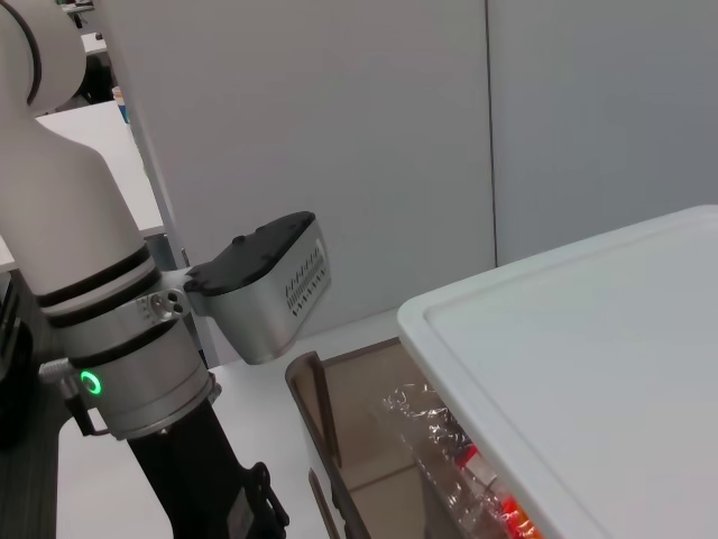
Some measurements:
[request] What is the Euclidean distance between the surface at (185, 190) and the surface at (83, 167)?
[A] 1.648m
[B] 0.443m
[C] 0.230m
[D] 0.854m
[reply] [B] 0.443m
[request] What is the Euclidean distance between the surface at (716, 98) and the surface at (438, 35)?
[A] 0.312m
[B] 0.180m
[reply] [A] 0.312m
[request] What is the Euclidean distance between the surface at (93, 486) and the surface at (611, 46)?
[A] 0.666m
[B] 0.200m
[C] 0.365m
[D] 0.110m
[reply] [A] 0.666m
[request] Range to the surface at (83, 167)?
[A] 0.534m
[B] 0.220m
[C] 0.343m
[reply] [C] 0.343m
